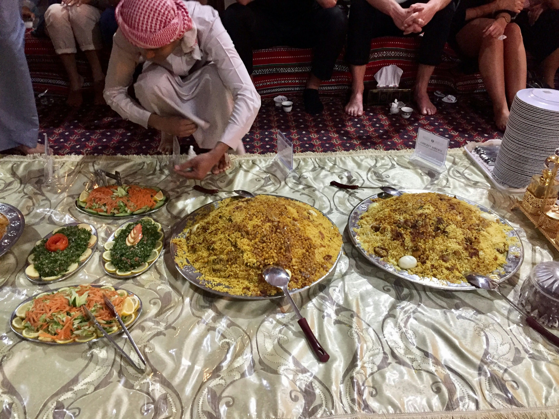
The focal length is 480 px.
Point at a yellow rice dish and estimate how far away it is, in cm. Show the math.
Location: (258, 243)
Endpoints: (178, 248), (340, 238)
Size in the image = sqrt((340 - 178)**2 + (248 - 238)**2) = 162 px
Actual size ~ 49.2 cm
Depth = focal length * actual size / size in the image = 480 * 49.2 / 162 = 145.8 cm
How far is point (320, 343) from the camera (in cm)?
131.4
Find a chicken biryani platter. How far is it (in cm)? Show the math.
Location: (434, 238)
Endpoints: (349, 223), (523, 254)
Size in the image = sqrt((523 - 349)**2 + (254 - 223)**2) = 177 px
Actual size ~ 55.1 cm
Depth = focal length * actual size / size in the image = 480 * 55.1 / 177 = 149.4 cm
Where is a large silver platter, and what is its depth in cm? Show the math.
Location: (433, 281)
Endpoints: (347, 229), (520, 265)
Size in the image = sqrt((520 - 347)**2 + (265 - 229)**2) = 177 px
Actual size ~ 52.9 cm
Depth = focal length * actual size / size in the image = 480 * 52.9 / 177 = 143.5 cm
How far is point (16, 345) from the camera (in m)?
1.302
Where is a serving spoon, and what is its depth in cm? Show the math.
Location: (282, 283)
Endpoints: (270, 266), (324, 361)
Size in the image = sqrt((324 - 270)**2 + (361 - 266)**2) = 109 px
Actual size ~ 30.7 cm
Depth = focal length * actual size / size in the image = 480 * 30.7 / 109 = 135.2 cm
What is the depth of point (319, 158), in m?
2.142
